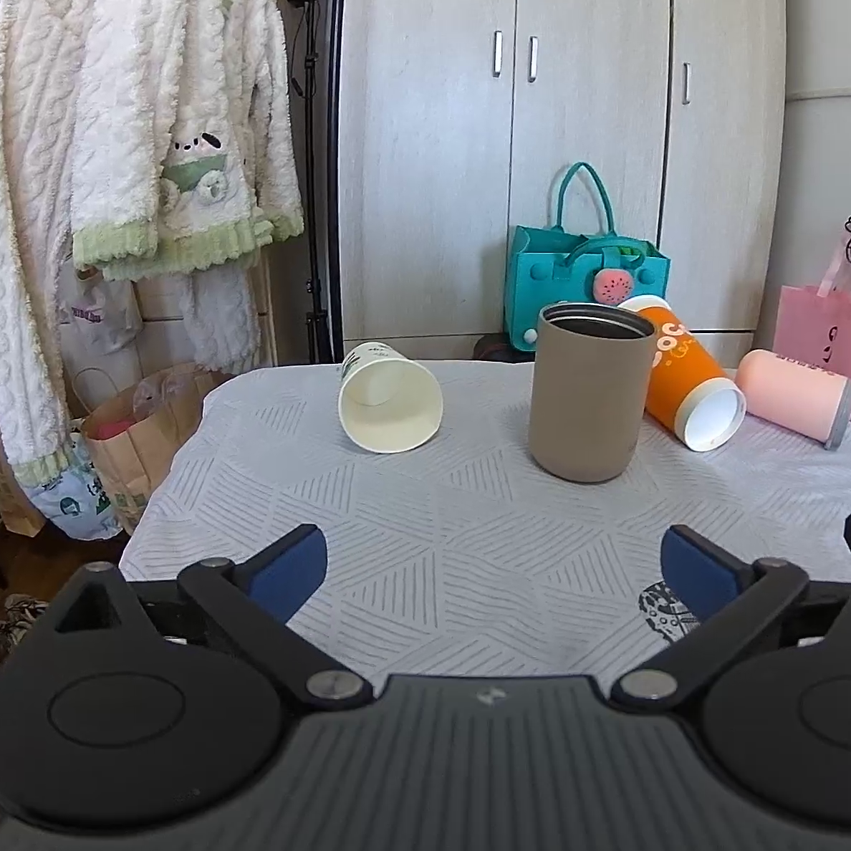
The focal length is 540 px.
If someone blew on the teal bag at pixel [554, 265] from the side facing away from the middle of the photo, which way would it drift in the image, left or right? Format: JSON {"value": "left"}
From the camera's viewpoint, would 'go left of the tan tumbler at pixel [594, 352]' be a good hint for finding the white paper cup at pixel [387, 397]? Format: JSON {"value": "yes"}
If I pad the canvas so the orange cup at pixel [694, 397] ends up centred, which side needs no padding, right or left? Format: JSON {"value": "left"}
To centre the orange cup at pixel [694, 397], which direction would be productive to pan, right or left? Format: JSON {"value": "right"}
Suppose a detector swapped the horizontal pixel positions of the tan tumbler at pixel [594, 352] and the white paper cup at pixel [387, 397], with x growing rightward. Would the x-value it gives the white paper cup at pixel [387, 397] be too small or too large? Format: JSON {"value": "too large"}
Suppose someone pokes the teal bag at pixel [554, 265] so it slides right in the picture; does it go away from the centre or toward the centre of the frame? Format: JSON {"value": "away from the centre"}
